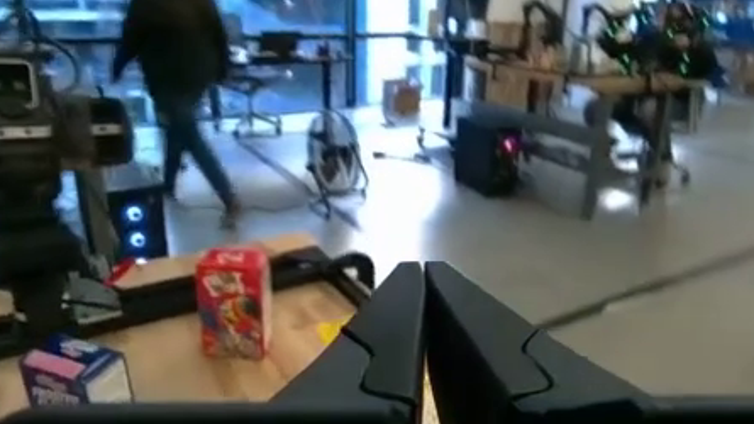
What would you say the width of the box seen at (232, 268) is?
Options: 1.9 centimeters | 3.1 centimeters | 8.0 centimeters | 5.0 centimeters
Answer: 8.0 centimeters
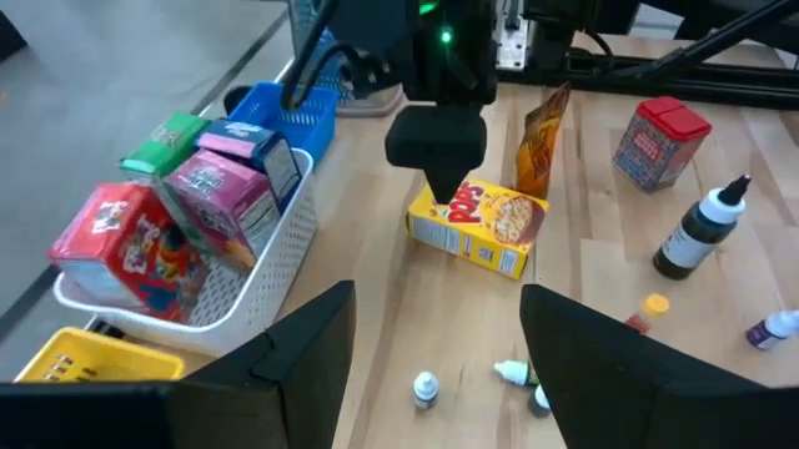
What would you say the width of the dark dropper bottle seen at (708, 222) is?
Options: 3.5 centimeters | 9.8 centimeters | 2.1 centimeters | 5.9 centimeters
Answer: 3.5 centimeters
